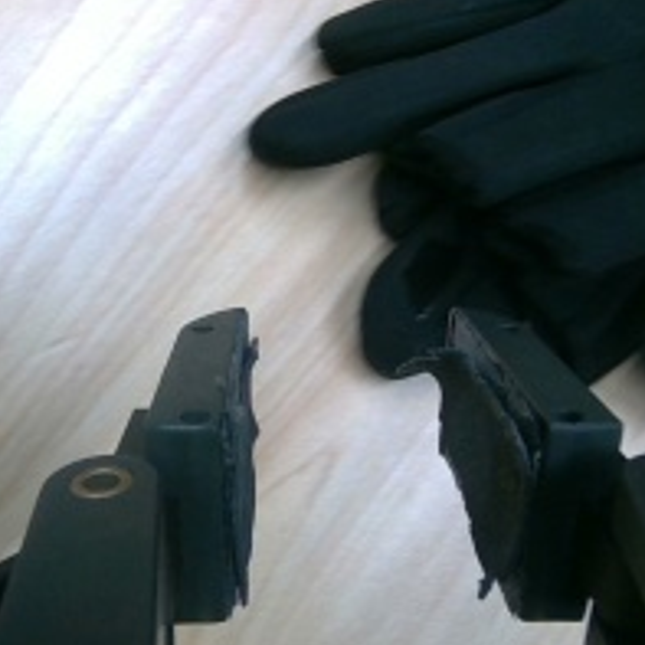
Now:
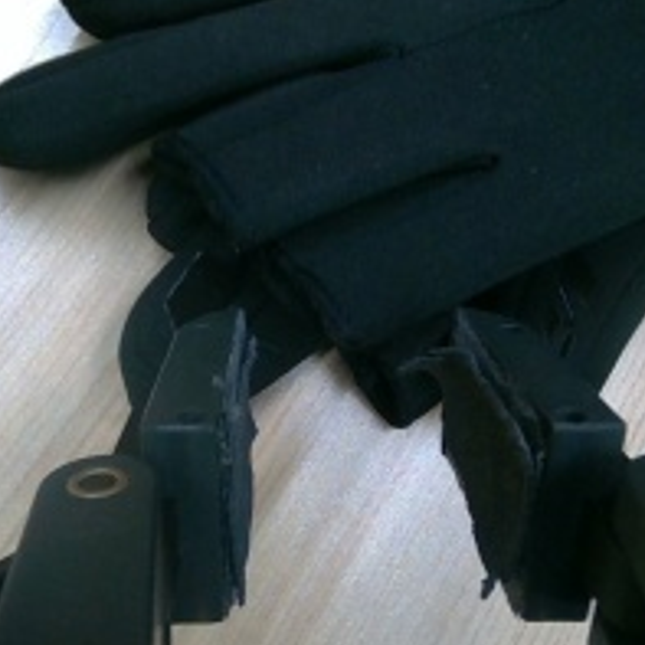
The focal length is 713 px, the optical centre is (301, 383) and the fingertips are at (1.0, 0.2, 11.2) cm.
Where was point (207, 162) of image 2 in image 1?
[451, 147]
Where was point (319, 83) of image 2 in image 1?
[531, 93]
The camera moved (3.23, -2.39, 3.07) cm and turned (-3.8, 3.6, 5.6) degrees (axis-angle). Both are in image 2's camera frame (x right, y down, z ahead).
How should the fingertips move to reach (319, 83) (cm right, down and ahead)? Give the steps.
Match in image 1: (531, 93)
Lens distortion: small
Without the rotation = (531, 93) rotated by (3.8, -3.6, -5.6) degrees = (457, 22)
Shift in x = 457 - 319 = 138 px
Pixels from centre = 457 - 301 = 156 px
Depth = (focal length * move right - pixels from centre * move ahead) / shift = (713 * 3.23 - 156 * 3.07) / 138 = (2302.99 - 478.92) / 138 = 1824.07 / 138 = 13.2 cm
Right of the camera = (x - centre x) * depth / focal length = (319 - 301) * 13.2 / 713 = 0.3 cm
Down from the camera = (y - centre y) * depth / focal length = (83 - 383) * 13.2 / 713 = -5.6 cm
Offset = (right, down, depth) - fingertips = (0.3, -5.6, 13.2) - (1.0, 0.2, 11.2) = (-0.7, -5.8, 2.0) cm
Between the fingers? no
